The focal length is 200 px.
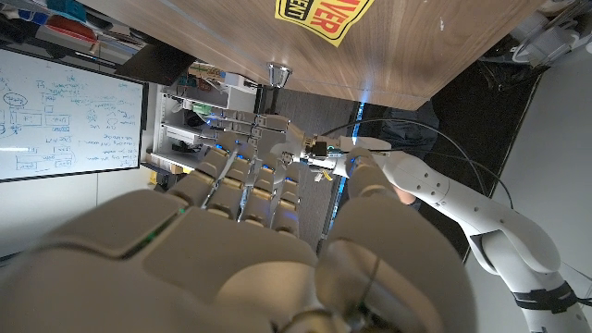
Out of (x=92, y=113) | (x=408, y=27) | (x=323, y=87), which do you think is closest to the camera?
(x=408, y=27)

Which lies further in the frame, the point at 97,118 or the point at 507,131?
the point at 97,118

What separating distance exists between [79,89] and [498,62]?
2.99m

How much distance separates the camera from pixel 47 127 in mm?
1478

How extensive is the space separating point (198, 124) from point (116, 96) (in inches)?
28.12

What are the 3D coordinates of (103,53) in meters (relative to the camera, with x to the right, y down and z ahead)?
(-1.549, -0.897, 1.681)

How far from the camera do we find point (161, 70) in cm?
71.7

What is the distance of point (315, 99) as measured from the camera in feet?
6.92

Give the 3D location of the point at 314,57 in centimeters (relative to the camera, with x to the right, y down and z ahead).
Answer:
(4.6, -22.1, 43.1)

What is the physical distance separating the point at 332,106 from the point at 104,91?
200.4 cm

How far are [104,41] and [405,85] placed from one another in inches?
55.04

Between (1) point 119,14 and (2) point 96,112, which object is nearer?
(1) point 119,14

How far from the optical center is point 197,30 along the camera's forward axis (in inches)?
17.32

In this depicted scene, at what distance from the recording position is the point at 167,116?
227.4 cm

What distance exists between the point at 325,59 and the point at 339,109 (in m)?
1.72

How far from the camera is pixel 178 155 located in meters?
2.32

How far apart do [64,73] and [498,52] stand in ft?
9.61

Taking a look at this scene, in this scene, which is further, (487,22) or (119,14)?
(119,14)

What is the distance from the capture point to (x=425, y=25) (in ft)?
0.78

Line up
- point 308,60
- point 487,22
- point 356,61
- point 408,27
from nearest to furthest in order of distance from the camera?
point 487,22 → point 408,27 → point 356,61 → point 308,60

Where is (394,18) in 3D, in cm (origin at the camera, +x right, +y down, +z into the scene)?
(11.9, -16.4, 23.7)

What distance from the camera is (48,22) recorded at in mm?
783

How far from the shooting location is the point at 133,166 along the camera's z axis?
6.736ft
